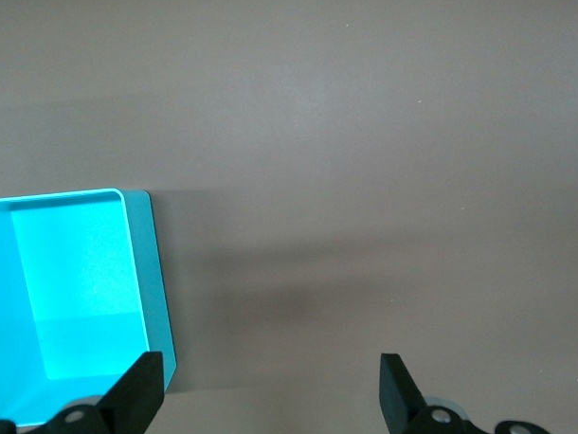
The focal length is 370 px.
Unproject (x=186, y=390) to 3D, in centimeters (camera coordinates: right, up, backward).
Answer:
(-17.5, -29.7, -62.3)

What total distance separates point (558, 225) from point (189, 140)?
583mm

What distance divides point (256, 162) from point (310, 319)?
0.872 ft

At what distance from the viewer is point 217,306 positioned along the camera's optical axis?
0.596 meters

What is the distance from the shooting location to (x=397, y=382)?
12.3 cm

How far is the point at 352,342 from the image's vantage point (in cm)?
59.9

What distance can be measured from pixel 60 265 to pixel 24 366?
0.168 metres

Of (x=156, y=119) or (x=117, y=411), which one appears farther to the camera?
(x=156, y=119)

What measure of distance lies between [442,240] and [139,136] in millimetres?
490

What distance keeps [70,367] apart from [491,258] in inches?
28.27

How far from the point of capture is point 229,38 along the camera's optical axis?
0.529m

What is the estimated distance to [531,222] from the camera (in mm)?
558

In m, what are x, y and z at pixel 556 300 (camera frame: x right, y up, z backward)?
(0.432, -0.135, -0.577)

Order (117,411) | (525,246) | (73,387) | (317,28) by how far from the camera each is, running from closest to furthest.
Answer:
1. (117,411)
2. (317,28)
3. (525,246)
4. (73,387)

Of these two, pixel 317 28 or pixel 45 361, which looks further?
pixel 45 361

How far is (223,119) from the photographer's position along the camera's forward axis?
0.548m

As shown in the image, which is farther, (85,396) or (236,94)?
(85,396)

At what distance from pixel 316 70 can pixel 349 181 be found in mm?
168

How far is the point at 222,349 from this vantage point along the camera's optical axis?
1.995ft

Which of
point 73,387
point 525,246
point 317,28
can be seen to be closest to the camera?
point 317,28

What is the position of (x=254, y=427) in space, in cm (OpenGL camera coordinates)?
(-6.0, -36.6, -63.1)

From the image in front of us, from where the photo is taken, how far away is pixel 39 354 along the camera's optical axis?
24.34 inches

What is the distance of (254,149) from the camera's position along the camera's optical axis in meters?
0.553
